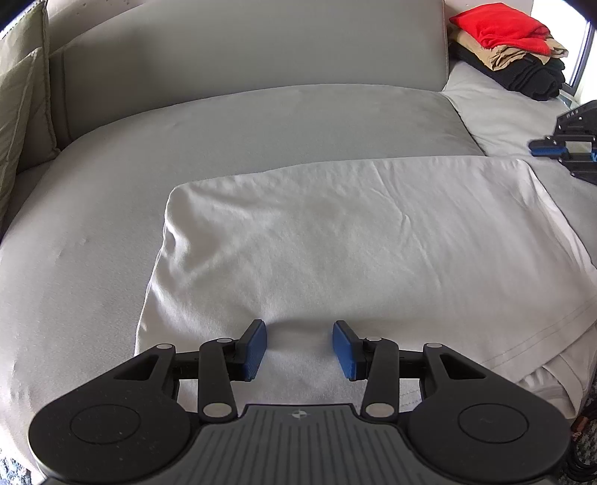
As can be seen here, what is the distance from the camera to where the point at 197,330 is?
169 mm

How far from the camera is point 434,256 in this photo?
0.669ft

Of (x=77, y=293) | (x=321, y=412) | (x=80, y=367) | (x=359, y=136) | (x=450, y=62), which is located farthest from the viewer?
(x=450, y=62)

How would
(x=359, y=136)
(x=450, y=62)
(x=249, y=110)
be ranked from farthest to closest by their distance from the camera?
1. (x=450, y=62)
2. (x=249, y=110)
3. (x=359, y=136)

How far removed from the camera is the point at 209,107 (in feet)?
1.266

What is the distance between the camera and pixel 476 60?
14.53 inches

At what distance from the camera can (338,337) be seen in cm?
13.2

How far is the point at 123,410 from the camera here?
5.2 centimetres

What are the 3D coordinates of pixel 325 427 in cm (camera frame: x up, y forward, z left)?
(-3.7, 5.5, -0.5)

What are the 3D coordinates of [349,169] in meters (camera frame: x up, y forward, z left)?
(0.097, 0.271, -0.049)

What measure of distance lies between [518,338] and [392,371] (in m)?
0.154

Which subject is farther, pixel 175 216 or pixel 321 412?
pixel 175 216

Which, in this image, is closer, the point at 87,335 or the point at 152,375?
the point at 152,375

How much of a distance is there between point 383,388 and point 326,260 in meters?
0.140

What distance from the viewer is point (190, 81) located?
1.382 feet

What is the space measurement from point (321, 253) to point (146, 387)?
0.161 meters

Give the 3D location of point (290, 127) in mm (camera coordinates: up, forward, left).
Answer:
(176, 328, 14)

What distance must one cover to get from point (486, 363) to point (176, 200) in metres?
0.296

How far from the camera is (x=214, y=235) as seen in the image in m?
0.219

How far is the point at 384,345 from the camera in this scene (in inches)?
3.78

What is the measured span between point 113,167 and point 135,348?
0.928 feet

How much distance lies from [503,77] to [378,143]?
1.231ft

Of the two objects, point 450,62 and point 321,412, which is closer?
point 321,412
